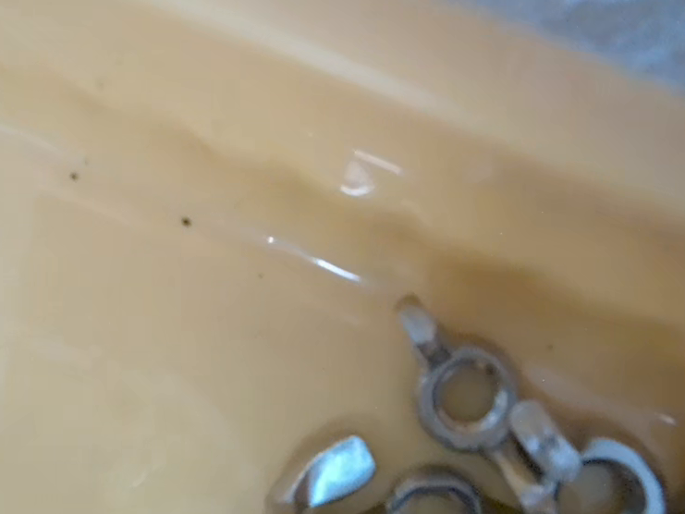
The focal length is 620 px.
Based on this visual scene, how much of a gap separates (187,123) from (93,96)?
0.051ft

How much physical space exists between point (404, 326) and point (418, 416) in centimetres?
1.3

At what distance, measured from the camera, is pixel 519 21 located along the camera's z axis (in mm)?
100

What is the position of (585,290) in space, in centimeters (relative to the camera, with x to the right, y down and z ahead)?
(3.8, 0.5, 9.7)

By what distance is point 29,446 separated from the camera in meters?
0.107

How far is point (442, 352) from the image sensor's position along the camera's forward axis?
0.094 meters

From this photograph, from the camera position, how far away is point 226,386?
4.03 inches

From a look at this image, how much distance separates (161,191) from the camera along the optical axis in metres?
0.104

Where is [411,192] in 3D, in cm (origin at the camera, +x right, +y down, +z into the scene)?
(1.1, -0.9, 10.3)

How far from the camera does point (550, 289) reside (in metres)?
0.097

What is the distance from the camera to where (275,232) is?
0.101 m

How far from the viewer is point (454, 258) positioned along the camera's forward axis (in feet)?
0.322

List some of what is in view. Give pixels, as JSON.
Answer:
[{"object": "box", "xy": [144, 14]}]

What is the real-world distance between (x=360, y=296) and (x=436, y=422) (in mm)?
22

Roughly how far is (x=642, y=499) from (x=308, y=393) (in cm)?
5.3
